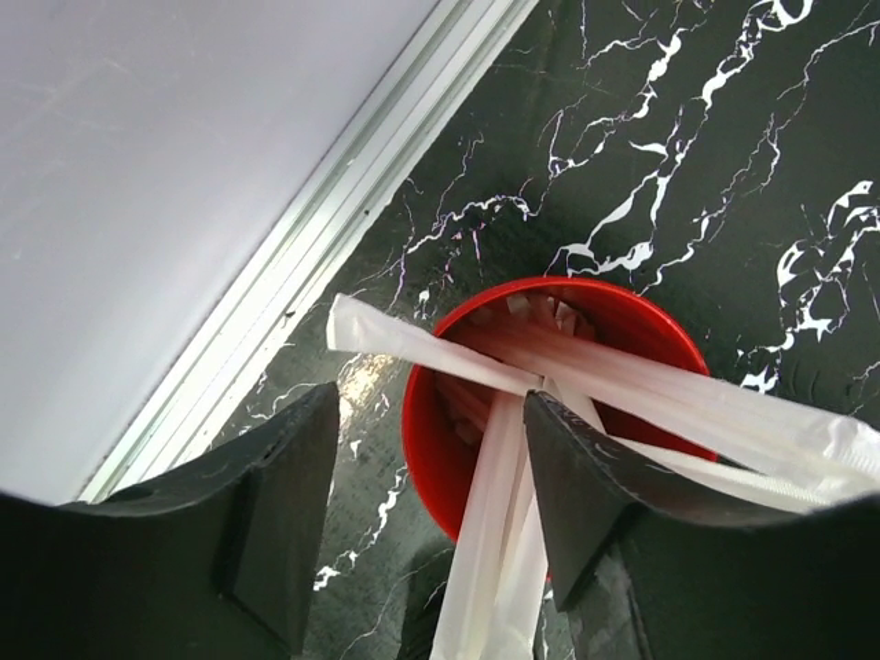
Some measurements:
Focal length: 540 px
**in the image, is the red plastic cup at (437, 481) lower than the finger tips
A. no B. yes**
B

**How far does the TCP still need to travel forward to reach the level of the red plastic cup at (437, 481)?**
0.7 centimeters

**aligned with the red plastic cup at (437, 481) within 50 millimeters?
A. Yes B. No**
B

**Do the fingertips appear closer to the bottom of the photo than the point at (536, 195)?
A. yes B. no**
A

